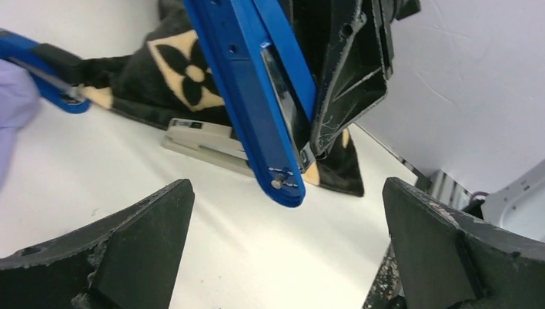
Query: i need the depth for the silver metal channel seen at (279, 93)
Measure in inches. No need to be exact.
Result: About 8 in.
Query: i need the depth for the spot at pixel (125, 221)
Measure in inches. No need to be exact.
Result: About 4 in.
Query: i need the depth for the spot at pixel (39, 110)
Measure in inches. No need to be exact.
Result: About 17 in.
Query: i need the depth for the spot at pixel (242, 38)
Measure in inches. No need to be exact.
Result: About 6 in.
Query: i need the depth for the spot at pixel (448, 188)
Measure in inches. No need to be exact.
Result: About 28 in.
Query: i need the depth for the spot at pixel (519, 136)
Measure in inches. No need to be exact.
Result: About 25 in.
